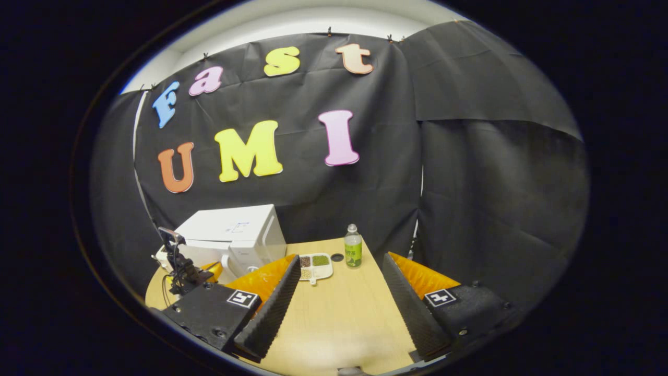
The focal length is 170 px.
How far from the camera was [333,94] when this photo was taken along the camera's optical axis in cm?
72.2

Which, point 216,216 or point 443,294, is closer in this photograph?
point 443,294

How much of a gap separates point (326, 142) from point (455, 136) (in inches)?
24.41

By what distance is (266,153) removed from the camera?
2.512ft

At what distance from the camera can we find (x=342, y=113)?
0.749 m

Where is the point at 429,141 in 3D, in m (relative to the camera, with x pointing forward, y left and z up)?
(0.747, -0.491, 0.299)

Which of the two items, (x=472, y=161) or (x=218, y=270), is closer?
(x=218, y=270)

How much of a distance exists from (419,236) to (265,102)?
4.170 ft

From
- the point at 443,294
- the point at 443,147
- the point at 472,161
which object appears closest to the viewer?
the point at 443,294

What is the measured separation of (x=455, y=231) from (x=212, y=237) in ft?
3.366

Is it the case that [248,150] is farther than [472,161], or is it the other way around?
[248,150]

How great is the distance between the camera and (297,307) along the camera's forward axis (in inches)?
15.72

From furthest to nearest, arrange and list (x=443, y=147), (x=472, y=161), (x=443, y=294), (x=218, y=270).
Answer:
1. (x=443, y=147)
2. (x=472, y=161)
3. (x=218, y=270)
4. (x=443, y=294)

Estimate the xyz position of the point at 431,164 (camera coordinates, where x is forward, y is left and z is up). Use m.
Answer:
(0.775, -0.505, 0.166)

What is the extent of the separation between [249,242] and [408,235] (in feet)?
3.164

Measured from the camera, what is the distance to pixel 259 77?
2.030 ft

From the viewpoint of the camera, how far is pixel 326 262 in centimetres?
62.5

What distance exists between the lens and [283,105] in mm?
712

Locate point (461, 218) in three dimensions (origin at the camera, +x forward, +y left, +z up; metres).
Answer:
(0.615, -0.586, -0.140)

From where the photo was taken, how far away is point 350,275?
541 millimetres

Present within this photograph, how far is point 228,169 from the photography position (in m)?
0.740

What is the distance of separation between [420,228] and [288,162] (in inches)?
35.07

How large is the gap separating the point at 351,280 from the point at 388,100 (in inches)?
38.35
